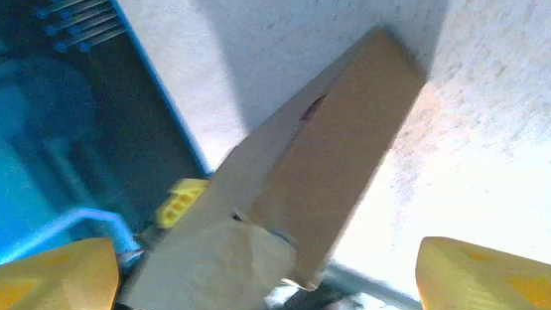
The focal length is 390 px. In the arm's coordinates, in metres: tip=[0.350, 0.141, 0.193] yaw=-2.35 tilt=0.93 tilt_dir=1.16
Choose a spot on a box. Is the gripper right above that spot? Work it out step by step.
Box: at (266, 223)
Spot straight below the gripper: right of the picture
Offset right in the picture ≈ -0.039 m
Offset up in the picture ≈ -0.068 m
Picture right, in the arm's axes = (cos(yaw), sin(yaw)) = (cos(-2.35), sin(-2.35)) = (-0.703, -0.711)
Picture up, in the arm's axes = (-sin(yaw), cos(yaw)) = (0.711, -0.703)
Move = offset right × picture right + offset up × picture up = -0.039 × (-0.703, -0.711) + (-0.068) × (0.711, -0.703) = (-0.021, 0.076) m
Target = tip + move = (0.350, 0.141) + (-0.021, 0.076) = (0.329, 0.217) m
Length of the move = √((-0.021)² + 0.076²) = 0.079 m
Lined up (within 0.02 m)? 0.079 ≥ 0.02, so no
